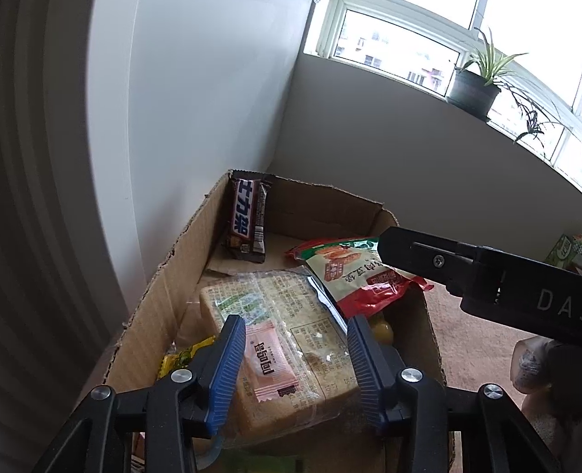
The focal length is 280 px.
- Am I right that the spot at [97, 132] is closer to the camera than the spot at [155, 316], or not?
1. No
2. Yes
- 2
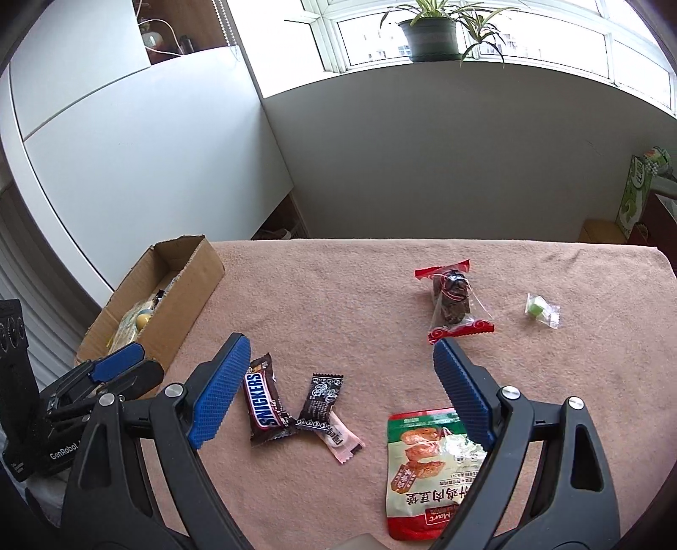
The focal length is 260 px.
- Am I right that the spot at [270, 155] is closer to the camera than the spot at [389, 138], or not?
1. No
2. Yes
- 1
